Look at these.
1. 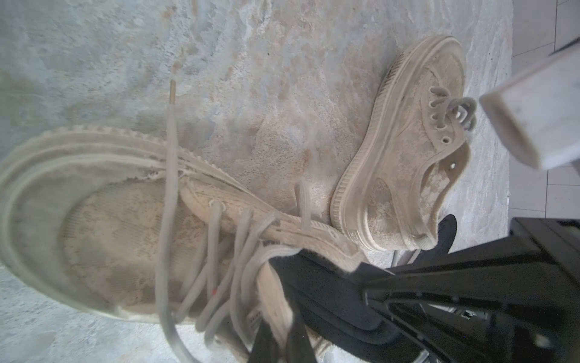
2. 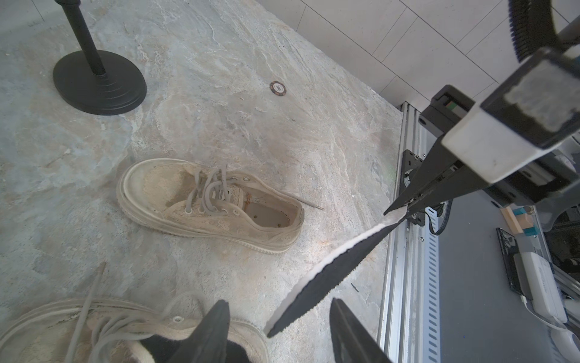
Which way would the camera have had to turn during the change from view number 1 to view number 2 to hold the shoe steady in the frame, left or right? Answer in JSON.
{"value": "left"}
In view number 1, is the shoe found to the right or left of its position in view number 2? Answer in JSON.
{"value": "right"}
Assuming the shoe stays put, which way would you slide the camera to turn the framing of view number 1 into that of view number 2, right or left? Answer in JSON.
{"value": "right"}
